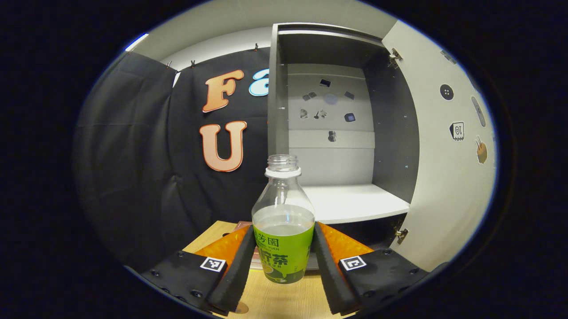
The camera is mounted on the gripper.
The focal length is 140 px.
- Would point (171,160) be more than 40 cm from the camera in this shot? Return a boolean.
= True
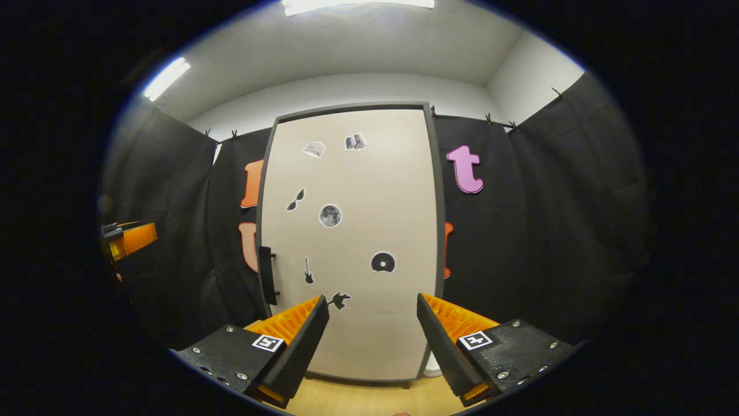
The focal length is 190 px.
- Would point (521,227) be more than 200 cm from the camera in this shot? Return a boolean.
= False
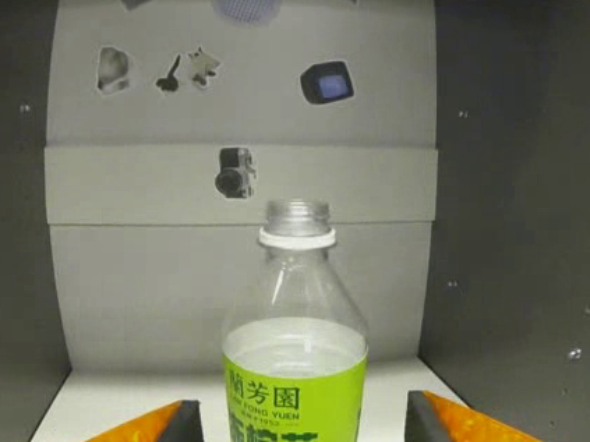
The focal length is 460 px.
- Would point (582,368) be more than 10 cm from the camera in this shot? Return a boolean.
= True
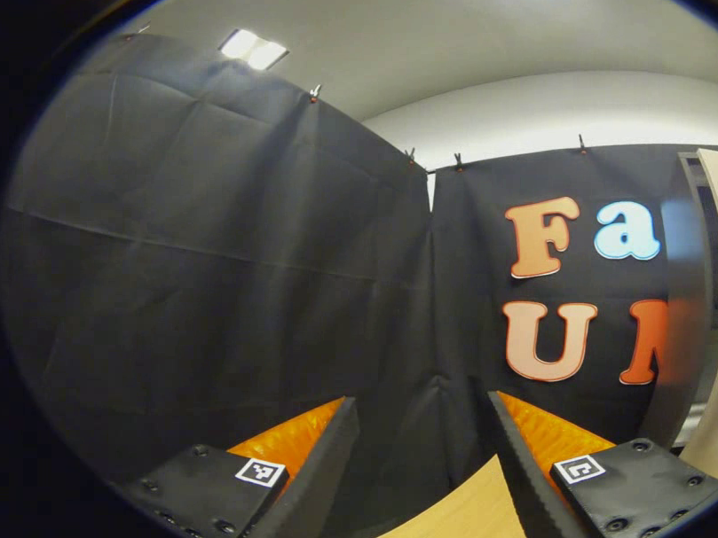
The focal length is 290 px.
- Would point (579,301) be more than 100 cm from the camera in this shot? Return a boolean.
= False
